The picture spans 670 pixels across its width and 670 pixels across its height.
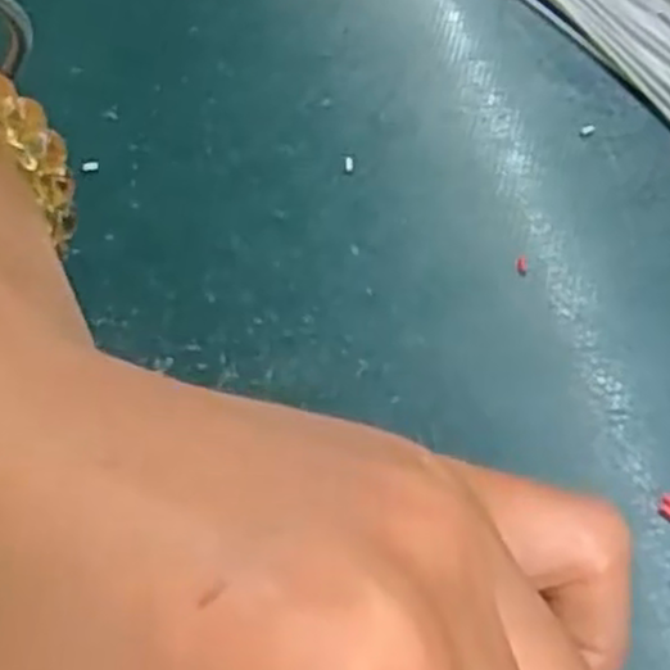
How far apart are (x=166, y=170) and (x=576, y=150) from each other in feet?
0.302

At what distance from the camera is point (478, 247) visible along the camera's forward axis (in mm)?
208

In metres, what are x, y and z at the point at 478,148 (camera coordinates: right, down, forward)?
(0.032, -0.042, 0.220)

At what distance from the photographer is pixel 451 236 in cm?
21.1

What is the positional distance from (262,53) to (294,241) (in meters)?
0.057

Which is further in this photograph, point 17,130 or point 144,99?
point 144,99

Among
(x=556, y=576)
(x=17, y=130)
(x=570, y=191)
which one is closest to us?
(x=556, y=576)

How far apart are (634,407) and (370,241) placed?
0.062 metres

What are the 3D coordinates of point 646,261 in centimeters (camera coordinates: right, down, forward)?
(6.4, -1.5, 20.4)

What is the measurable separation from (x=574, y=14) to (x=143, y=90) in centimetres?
10.6

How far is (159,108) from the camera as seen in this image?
23.1 cm

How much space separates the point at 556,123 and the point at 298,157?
5.9 centimetres

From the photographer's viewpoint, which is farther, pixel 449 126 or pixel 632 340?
pixel 449 126

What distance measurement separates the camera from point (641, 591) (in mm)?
173

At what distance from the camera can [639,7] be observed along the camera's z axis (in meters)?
0.236

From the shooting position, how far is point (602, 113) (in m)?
0.223

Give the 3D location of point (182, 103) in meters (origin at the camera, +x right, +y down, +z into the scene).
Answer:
(-0.036, -0.055, 0.232)

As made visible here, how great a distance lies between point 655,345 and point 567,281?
0.021 metres

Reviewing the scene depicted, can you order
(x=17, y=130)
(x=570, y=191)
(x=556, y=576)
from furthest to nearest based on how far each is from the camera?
(x=570, y=191)
(x=17, y=130)
(x=556, y=576)

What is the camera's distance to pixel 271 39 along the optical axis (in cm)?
24.2

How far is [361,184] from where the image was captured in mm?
217

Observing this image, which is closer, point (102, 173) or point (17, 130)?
point (17, 130)

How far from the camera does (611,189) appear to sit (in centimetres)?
21.3
